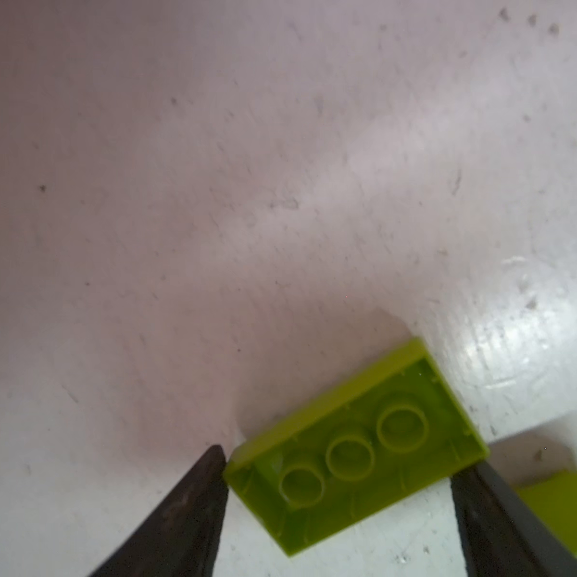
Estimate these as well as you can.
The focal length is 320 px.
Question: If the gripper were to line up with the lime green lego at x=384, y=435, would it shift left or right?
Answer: From what I can see, right.

